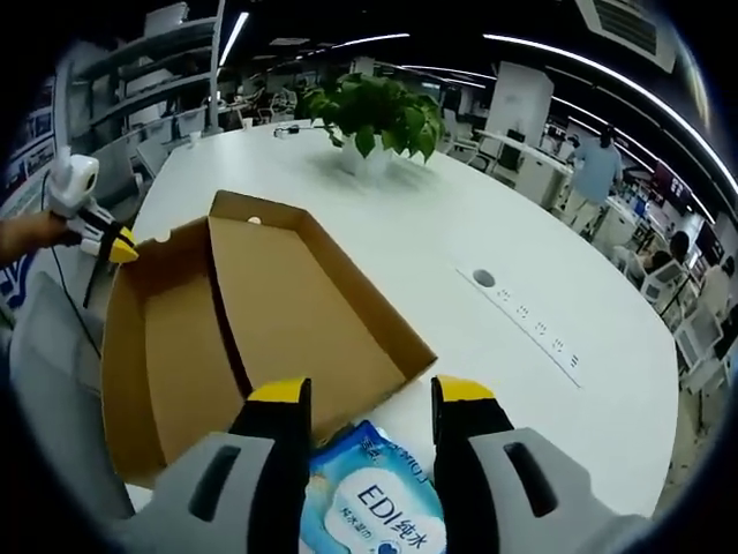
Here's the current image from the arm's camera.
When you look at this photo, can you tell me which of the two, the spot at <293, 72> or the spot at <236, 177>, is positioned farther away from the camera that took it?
Looks like the spot at <293, 72>.
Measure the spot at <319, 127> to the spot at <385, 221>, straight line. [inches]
Close to 41.2 in.
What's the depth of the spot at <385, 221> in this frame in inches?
Maybe 18.4 in.
